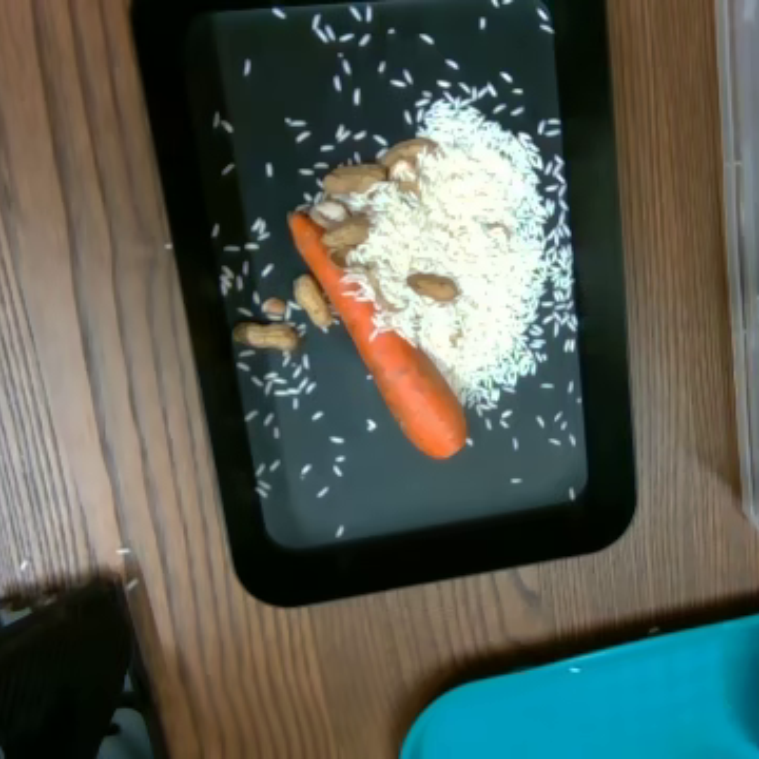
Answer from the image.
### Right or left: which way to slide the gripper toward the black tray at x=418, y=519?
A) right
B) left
B

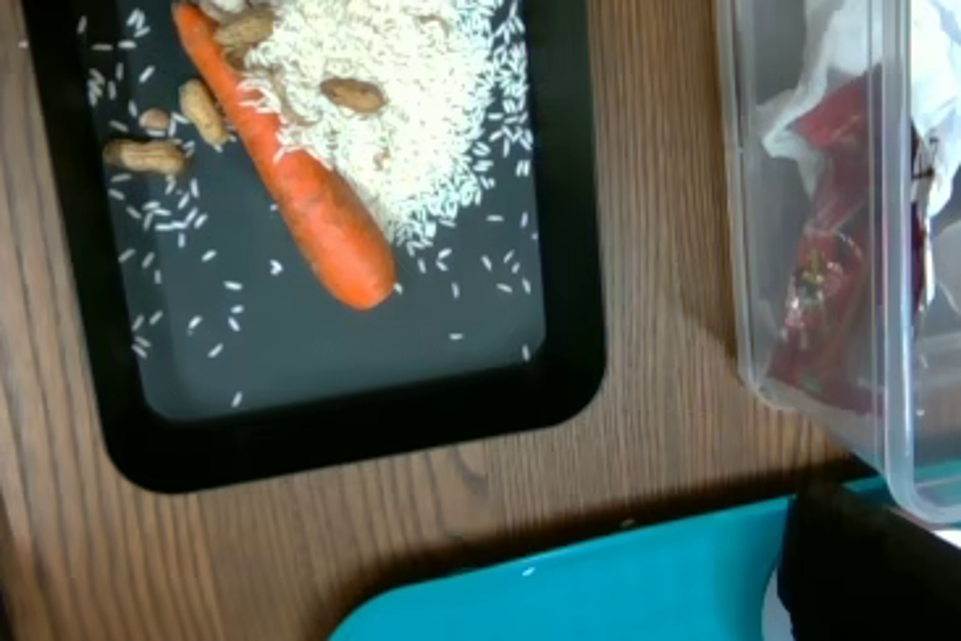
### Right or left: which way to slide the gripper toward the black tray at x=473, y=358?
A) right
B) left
A

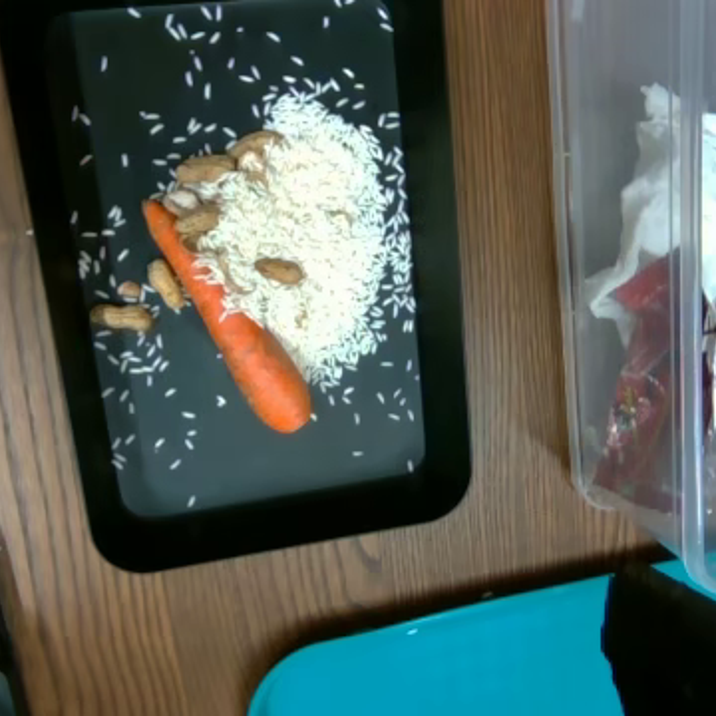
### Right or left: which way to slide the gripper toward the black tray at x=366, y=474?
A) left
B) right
B

